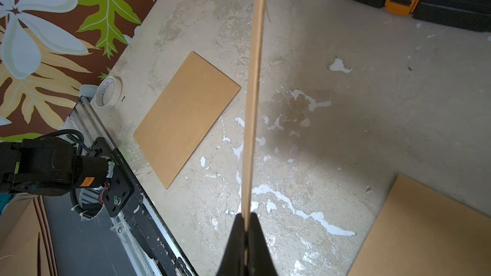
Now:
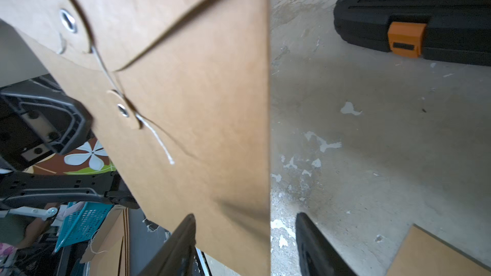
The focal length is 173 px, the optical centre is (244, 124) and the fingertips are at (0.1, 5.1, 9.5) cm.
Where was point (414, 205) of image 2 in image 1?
[400, 156]
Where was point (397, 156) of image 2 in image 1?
[385, 112]
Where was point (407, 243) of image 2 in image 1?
[394, 189]
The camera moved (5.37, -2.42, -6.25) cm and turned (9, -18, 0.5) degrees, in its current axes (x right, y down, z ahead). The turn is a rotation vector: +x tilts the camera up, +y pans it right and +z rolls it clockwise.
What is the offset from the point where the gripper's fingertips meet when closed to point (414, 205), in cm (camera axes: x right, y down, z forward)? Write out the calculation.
Same point in image 1: (400, 156)
Lens distortion: small
Without the rotation = (400, 156) rotated by (-9, 18, -0.5) degrees = (562, 207)
Parallax in x = 562 - 414 = 148 px
Pixels from centre = 562 - 244 = 318 px
Depth = (focal length * move right - pixels from centre * move ahead) / parallax = (173 * 5.37 - 318 * (-6.25)) / 148 = (929.01 - (-1987.5)) / 148 = 2916.51 / 148 = 19.7 cm
Right of the camera: about 19.5 cm
Down from the camera: about 8.6 cm
From the fingertips = (right, down, depth) - fingertips = (19.5, 8.6, 19.7) - (0.1, 5.1, 9.5) = (19.4, 3.5, 10.2) cm
Is that point where the fingertips would close? no
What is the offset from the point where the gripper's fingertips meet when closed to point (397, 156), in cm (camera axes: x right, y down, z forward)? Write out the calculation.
Same point in image 1: (385, 112)
Lens distortion: small
Without the rotation = (385, 112) rotated by (-9, 18, -0.5) degrees = (512, 138)
Parallax in x = 512 - 397 = 115 px
Pixels from centre = 512 - 244 = 268 px
Depth = (focal length * move right - pixels from centre * move ahead) / parallax = (173 * 5.37 - 268 * (-6.25)) / 115 = (929.01 - (-1675)) / 115 = 2604.01 / 115 = 22.6 cm
Right of the camera: about 20.1 cm
Down from the camera: about 3.9 cm
From the fingertips = (right, down, depth) - fingertips = (20.1, 3.9, 22.6) - (0.1, 5.1, 9.5) = (20.0, -1.2, 13.1) cm
Is that point where the fingertips would close? no
